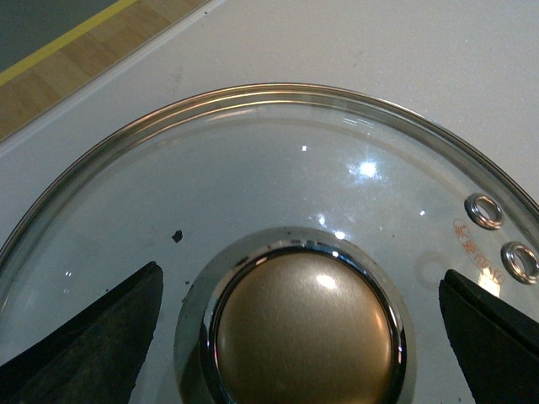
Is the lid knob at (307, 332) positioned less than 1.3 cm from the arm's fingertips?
No

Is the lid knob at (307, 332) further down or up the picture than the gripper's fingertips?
Down

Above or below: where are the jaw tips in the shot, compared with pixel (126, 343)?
Above

